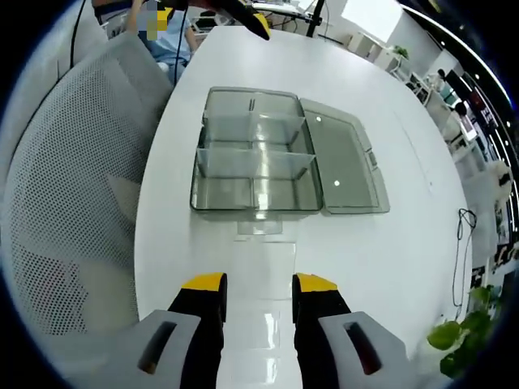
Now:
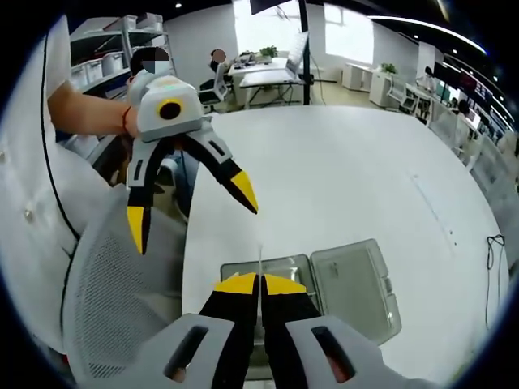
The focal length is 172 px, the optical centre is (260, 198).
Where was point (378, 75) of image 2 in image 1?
[387, 53]
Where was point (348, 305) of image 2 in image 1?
[335, 157]
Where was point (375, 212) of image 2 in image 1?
[358, 113]
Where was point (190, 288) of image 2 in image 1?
[165, 127]
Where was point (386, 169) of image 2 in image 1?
[372, 96]
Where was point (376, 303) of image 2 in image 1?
[363, 171]
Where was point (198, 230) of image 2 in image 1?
[186, 85]
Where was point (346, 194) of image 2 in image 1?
[333, 91]
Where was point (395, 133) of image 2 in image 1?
[387, 84]
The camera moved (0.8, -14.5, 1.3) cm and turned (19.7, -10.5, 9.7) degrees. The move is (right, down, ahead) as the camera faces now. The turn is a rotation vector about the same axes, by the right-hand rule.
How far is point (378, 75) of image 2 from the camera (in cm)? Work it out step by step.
Same point in image 1: (387, 53)
Lens distortion: too large to triangulate
Estimated depth ≈ 216.3 cm
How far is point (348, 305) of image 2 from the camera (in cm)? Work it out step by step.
Same point in image 1: (335, 157)
Lens distortion: too large to triangulate
Estimated depth ≈ 17.3 cm
